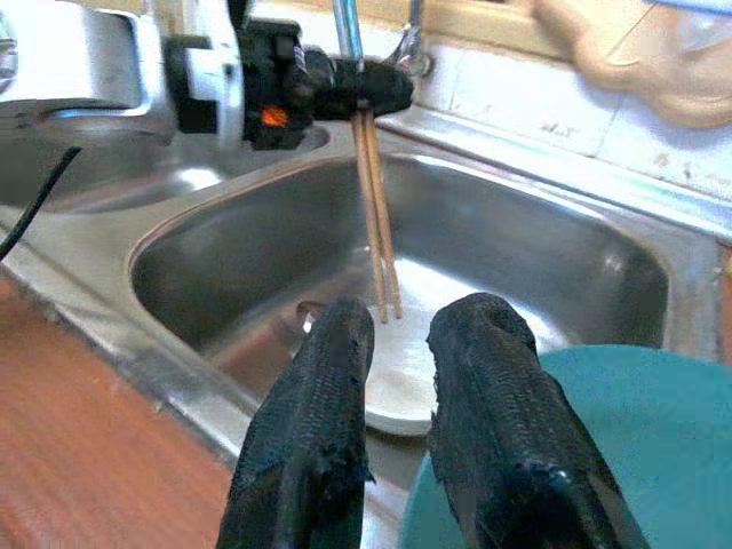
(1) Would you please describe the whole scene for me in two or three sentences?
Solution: A stainless steel kitchen sink with a white, round dish in it is set in front of a white tiled wall, with a reddish-brown surface at the lower left. Another robotic gripper reaches in from the upper left, holding a pair of chopsticks over the basin. The camera's own two black gripper fingers are in the foreground, and a round teal item sits at the lower right.
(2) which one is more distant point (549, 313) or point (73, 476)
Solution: point (549, 313)
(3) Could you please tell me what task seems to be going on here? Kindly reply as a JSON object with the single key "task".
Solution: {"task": "handling chopsticks and dishes at a kitchen sink"}
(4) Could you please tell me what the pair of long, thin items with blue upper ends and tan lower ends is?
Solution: It is a pair of chopsticks.
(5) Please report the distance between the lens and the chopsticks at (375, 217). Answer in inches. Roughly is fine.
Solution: 11
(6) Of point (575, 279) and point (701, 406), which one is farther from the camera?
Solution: point (575, 279)
